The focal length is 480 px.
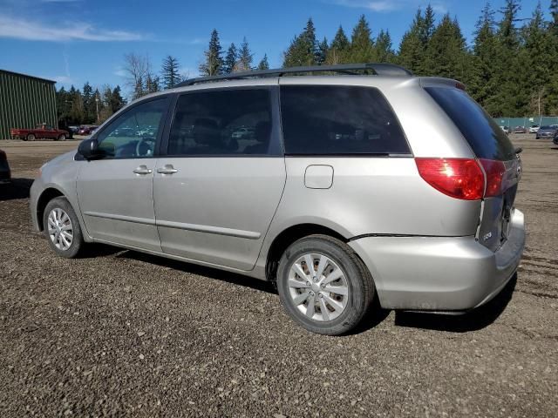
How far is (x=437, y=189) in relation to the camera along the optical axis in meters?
2.89

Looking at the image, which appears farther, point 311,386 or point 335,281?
point 335,281

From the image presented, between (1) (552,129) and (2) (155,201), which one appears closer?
(2) (155,201)

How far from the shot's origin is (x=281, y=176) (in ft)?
11.3

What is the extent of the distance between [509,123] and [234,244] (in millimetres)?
83744

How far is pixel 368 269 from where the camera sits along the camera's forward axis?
3.18 meters

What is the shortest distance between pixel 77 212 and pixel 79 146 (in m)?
0.70

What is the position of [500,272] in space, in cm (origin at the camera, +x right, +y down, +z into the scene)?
(141, 40, 304)

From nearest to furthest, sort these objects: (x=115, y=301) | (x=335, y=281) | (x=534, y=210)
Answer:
(x=335, y=281)
(x=115, y=301)
(x=534, y=210)

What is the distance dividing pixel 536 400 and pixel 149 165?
338cm

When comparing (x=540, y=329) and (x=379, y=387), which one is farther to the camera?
(x=540, y=329)

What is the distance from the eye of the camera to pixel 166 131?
4262 mm

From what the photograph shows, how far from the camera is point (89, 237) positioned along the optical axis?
5.01m

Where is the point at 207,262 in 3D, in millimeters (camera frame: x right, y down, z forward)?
(-605, 456, 4055)

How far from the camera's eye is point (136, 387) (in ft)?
8.93

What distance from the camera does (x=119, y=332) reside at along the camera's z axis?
11.2ft

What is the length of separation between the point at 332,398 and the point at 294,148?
1708 mm

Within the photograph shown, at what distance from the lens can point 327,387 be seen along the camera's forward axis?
2.74m

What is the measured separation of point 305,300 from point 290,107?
4.71ft

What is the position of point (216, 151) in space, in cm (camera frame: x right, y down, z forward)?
(-51, -47, 389)

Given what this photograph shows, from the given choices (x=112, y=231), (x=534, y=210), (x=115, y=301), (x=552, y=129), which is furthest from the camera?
(x=552, y=129)

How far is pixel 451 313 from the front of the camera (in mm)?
3016

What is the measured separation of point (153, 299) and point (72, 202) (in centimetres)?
168
